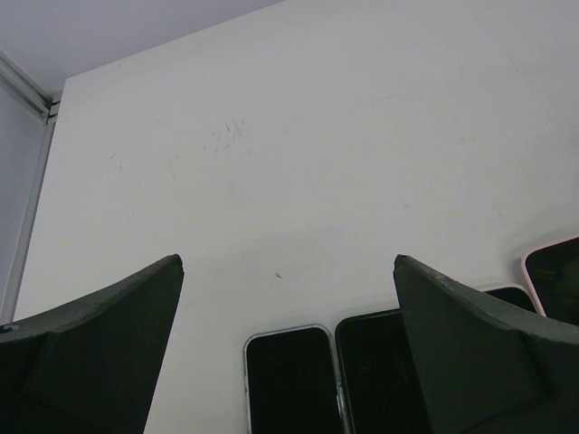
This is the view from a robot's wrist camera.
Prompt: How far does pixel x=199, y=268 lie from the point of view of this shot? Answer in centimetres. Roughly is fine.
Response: ~35 cm

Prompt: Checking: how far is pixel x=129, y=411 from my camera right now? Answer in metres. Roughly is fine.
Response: ~0.10 m

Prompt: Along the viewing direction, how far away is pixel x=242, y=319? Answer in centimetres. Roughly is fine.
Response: ~31 cm

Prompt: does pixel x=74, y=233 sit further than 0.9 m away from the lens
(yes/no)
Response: no

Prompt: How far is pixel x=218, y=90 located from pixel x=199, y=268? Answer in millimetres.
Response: ~250 mm

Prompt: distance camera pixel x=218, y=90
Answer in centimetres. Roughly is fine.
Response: ~47 cm

